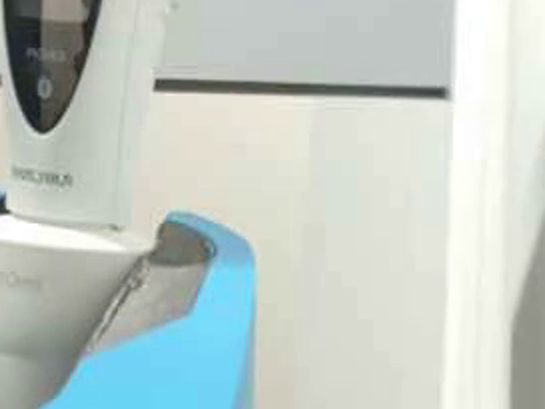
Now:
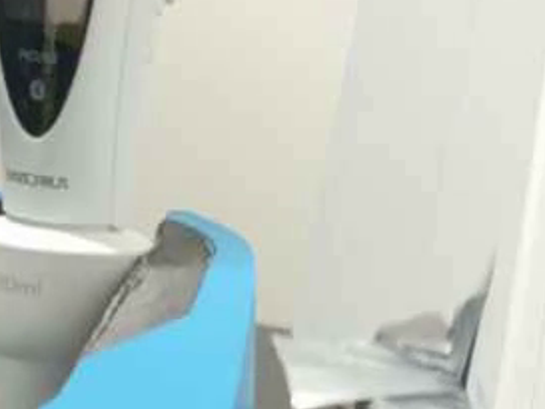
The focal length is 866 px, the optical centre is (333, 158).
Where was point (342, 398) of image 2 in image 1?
out of view
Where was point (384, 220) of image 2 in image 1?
out of view
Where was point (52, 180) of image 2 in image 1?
moved
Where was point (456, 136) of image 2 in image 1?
[406, 361]
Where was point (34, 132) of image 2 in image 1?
moved
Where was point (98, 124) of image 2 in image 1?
moved
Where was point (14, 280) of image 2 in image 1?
moved
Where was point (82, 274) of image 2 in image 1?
moved
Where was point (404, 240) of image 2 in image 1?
out of view
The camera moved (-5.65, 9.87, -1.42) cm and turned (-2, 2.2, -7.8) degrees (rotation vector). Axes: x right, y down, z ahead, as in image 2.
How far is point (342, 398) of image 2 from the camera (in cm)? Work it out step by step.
In image 1: out of view, so can't triangulate
Depth ≈ 31.3 cm
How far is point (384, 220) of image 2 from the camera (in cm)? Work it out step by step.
In image 1: out of view, so can't triangulate
Depth ≈ 49.8 cm
